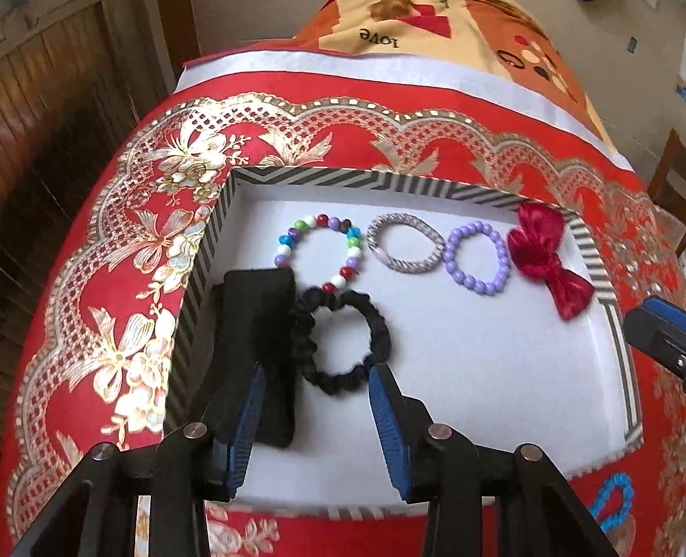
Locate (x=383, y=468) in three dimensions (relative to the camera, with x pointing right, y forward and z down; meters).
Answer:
(0.026, 0.159, 0.108)

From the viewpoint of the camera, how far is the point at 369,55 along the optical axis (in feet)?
1.049

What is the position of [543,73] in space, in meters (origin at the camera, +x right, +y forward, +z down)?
(0.327, 0.352, -0.330)

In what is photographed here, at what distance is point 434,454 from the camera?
0.233 ft

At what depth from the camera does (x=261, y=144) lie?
28.5 cm

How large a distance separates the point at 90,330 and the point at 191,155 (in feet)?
0.649

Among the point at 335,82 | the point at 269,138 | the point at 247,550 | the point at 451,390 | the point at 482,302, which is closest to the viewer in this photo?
the point at 247,550

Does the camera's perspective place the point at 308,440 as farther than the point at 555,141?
No

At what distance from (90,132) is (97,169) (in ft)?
0.215

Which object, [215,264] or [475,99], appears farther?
[475,99]

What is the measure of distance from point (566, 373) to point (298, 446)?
0.210 meters

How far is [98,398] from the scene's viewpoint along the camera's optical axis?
157 millimetres

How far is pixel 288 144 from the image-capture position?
0.286m

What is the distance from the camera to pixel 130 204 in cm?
24.8

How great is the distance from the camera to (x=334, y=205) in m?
0.257

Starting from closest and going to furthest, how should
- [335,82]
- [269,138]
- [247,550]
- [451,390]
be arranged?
[247,550]
[451,390]
[269,138]
[335,82]

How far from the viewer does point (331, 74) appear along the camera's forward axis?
310 mm

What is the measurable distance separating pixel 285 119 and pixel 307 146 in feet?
0.145

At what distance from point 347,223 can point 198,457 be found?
20.0cm

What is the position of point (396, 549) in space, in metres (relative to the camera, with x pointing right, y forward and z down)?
(0.036, 0.133, 0.155)

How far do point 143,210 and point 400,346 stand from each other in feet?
0.814

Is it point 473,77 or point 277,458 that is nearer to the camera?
point 277,458

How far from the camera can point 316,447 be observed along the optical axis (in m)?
0.162
